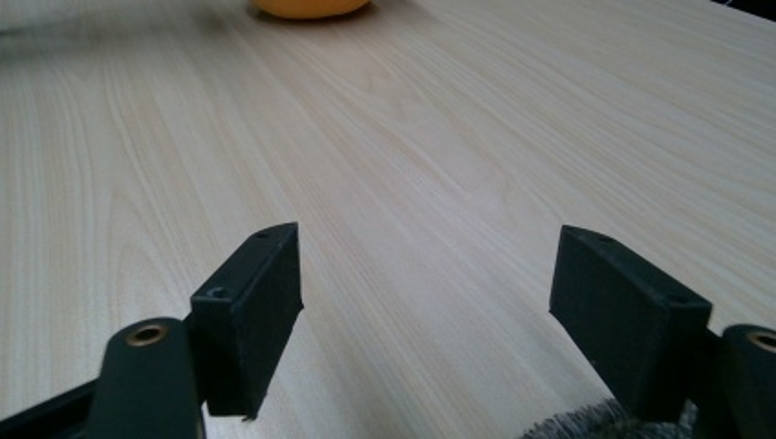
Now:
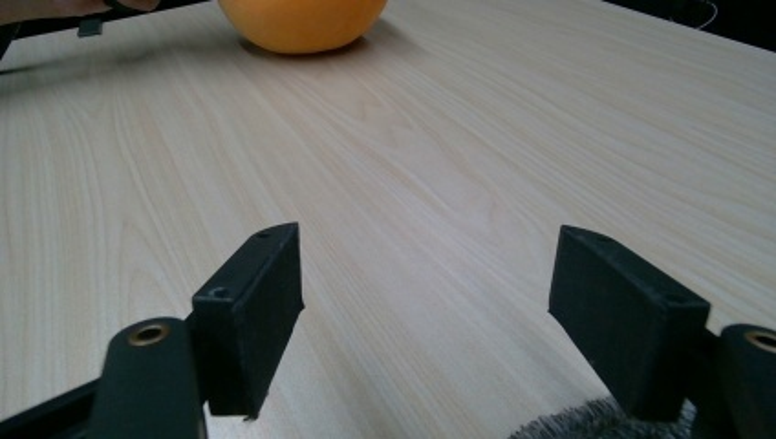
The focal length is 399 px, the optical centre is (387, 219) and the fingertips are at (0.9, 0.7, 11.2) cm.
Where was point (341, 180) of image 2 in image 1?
[345, 154]
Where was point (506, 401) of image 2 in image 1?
[517, 395]
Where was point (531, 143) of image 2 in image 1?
[547, 121]
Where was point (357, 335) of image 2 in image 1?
[361, 320]
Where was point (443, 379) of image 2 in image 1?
[452, 370]
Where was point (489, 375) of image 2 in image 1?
[500, 368]
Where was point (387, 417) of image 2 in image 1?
[391, 409]
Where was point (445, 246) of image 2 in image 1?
[455, 227]
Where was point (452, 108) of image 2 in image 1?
[464, 82]
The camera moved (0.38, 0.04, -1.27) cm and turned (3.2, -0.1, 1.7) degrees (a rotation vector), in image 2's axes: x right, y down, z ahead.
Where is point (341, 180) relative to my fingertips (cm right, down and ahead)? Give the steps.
Same point in image 1: (345, 154)
Lens distortion: small
Without the rotation = (345, 154) rotated by (-3.2, 0.1, -1.7) degrees = (344, 178)
Parallax in x = 344 - 341 = 3 px, too small to triangulate
Depth ≈ 24.8 cm
Right of the camera = (x - centre x) * depth / focal length = (341 - 387) * 24.8 / 399 = -2.9 cm
Down from the camera = (y - centre y) * depth / focal length = (180 - 219) * 24.8 / 399 = -2.4 cm
From the fingertips = (right, down, depth) - fingertips = (-2.9, -2.4, 24.8) - (0.9, 0.7, 11.2) = (-3.8, -3.1, 13.6) cm
Would the fingertips close on that exact spot? no
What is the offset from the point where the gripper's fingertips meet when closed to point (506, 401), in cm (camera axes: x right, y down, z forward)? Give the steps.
Same point in image 1: (517, 395)
Lens distortion: small
Without the rotation = (517, 395) rotated by (-3.2, 0.1, -1.7) degrees = (527, 418)
Parallax in x = 527 - 506 = 21 px
Pixels from centre = 527 - 387 = 140 px
Depth = (focal length * move right - pixels from centre * move ahead) / parallax = (399 * 0.38 - 140 * (-1.27)) / 21 = (151.62 - (-177.8)) / 21 = 329.42 / 21 = 15.7 cm
Right of the camera = (x - centre x) * depth / focal length = (506 - 387) * 15.7 / 399 = 4.7 cm
Down from the camera = (y - centre y) * depth / focal length = (401 - 219) * 15.7 / 399 = 7.2 cm
From the fingertips = (right, down, depth) - fingertips = (4.7, 7.2, 15.7) - (0.9, 0.7, 11.2) = (3.8, 6.5, 4.5) cm
Would the fingertips close on that exact spot? no
